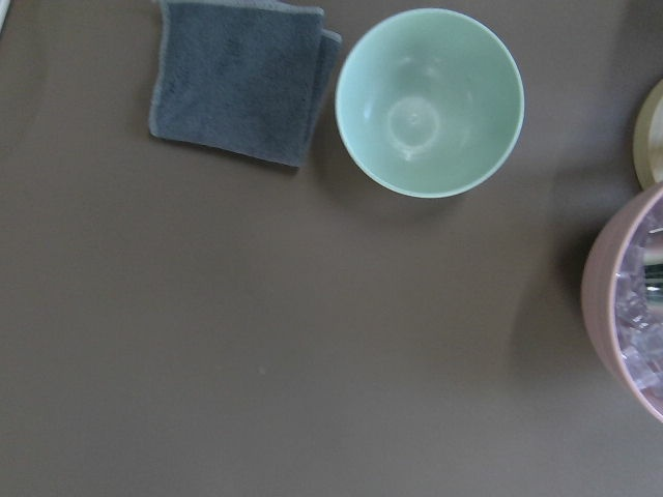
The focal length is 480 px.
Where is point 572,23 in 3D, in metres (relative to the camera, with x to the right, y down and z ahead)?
(0.200, -0.187, 0.399)

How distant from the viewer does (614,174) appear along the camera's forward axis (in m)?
0.403

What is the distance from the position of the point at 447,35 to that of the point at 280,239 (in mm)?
201

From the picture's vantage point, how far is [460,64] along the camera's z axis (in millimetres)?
367

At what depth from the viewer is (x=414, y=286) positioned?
39.7cm

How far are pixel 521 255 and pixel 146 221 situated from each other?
30.9cm

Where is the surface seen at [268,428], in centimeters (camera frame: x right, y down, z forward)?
(-5.3, 14.9, 39.4)

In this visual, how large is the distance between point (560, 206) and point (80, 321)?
1.331 ft

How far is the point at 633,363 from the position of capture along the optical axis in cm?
34.2

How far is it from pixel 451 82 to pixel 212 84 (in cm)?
18.8

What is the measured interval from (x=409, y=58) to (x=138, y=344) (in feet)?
1.025

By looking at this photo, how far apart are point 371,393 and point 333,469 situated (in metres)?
0.070

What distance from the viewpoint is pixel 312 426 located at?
0.395 m

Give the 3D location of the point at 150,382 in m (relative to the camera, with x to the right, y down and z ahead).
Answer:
(-0.148, 0.110, 0.389)

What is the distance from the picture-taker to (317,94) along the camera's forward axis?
1.279 feet

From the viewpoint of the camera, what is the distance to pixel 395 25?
34.8cm

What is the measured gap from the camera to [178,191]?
1.266 feet

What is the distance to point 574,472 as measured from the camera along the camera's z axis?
40.6 centimetres
